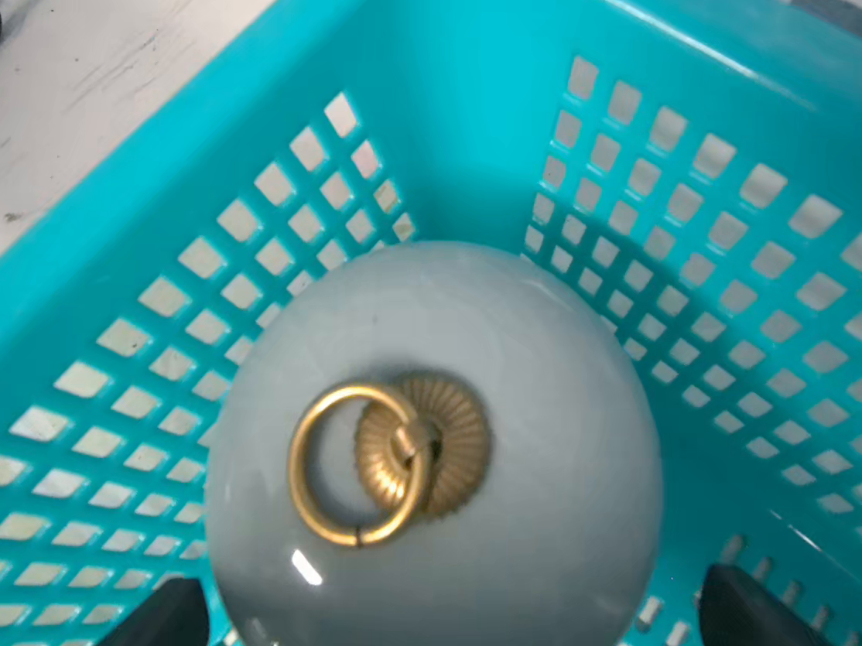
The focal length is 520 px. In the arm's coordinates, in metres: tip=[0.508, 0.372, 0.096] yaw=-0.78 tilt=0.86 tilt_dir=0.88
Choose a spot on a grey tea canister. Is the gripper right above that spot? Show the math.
Grey tea canister: at (429, 458)
Where the gripper would land: (437, 587)
Error right in the image ≈ 0.002 m
Error up in the image ≈ 0.018 m
Image right, in the arm's axes = (cos(yaw), sin(yaw)) = (cos(-0.78), sin(-0.78)) = (0.711, -0.703)
Image up, in the arm's axes = (-sin(yaw), cos(yaw)) = (0.703, 0.711)
Move = error right × image right + error up × image up = 0.002 × (0.711, -0.703) + 0.018 × (0.703, 0.711) = (0.014, 0.011) m
New position = tip + move = (0.508, 0.372) + (0.014, 0.011) = (0.522, 0.383) m
Length of the move = √(0.014² + 0.011²) = 0.018 m
Lined up (within 0.02 m)? 0.018 < 0.02, so yes
